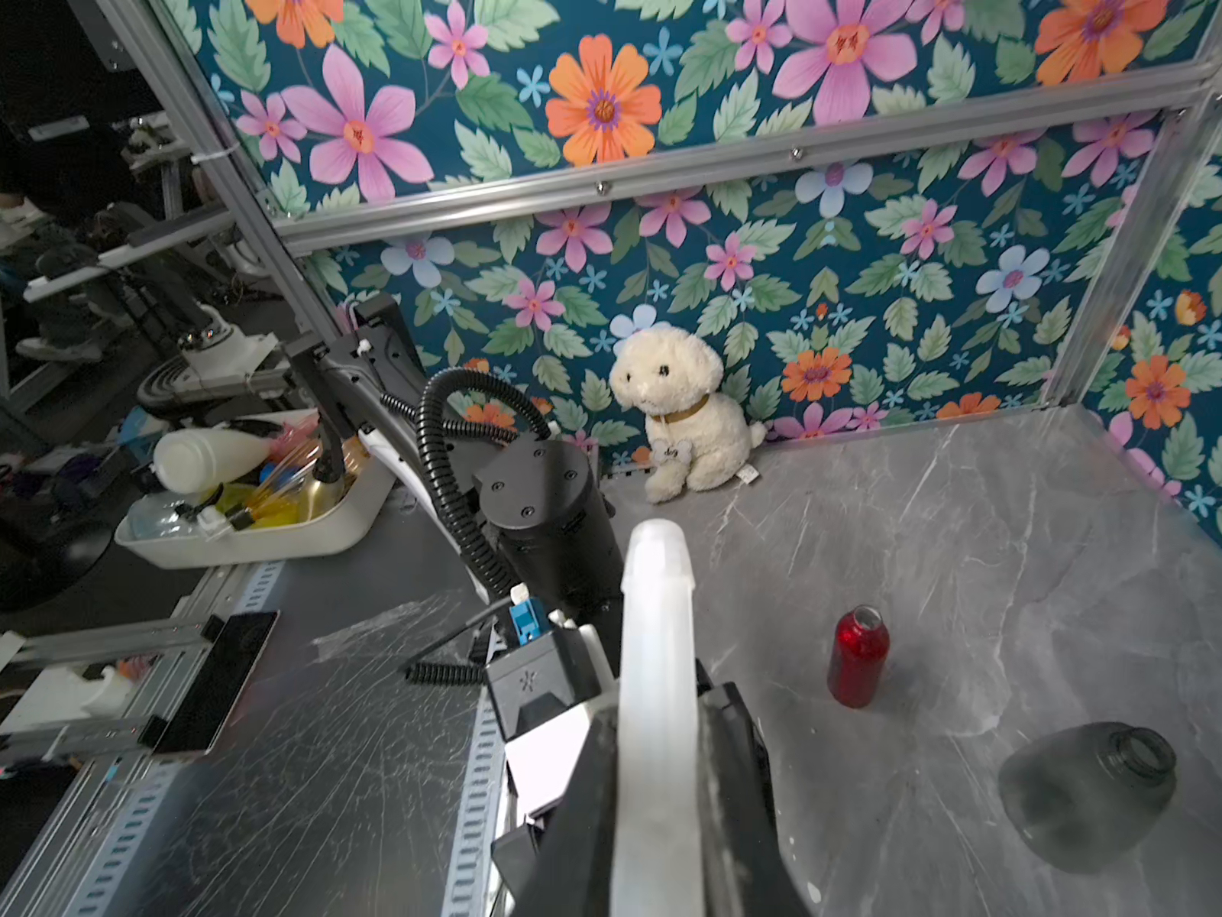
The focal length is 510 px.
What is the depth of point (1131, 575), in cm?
57.2
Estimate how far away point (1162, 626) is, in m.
0.53
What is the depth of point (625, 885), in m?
0.06
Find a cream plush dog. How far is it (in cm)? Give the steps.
Position in the image: (666, 374)
Opposite edges: (661, 327), (714, 486)
Size in the image = √((714 − 661)² + (486 − 327)²) = 168 px
Physical size ≈ 21.8 cm
Depth = focal length × physical size / size in the image = 510 × 21.8 / 168 = 66.2 cm
